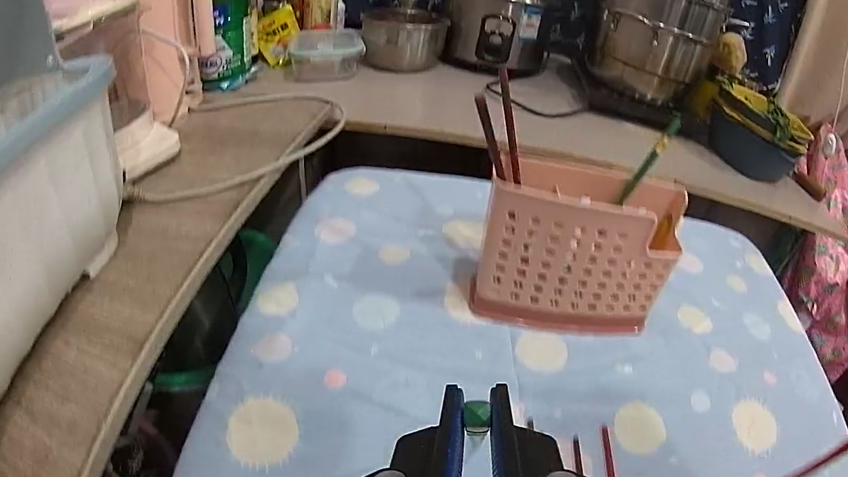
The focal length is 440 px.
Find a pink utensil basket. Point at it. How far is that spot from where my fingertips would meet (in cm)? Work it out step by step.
Where the fingertips would meet: at (475, 396), depth ≈ 13.1 cm
Pink utensil basket: at (567, 259), depth ≈ 37.4 cm
Forward = object depth - fingertip depth = 37.4 - 13.1 = 24.3 cm
Right of the fingertips ≈ 7.9 cm
Down from the fingertips ≈ -5.4 cm
Total distance = √(forward² + right² + down²) = √(24.3² + 7.9² + (-5.4)²) = 26.1 cm
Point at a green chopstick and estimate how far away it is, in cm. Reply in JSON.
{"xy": [626, 194], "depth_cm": 38.9}
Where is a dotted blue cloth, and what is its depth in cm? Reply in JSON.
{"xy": [350, 342], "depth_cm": 38.2}
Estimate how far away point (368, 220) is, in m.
0.514
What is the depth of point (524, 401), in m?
0.363
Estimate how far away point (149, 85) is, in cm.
43.5
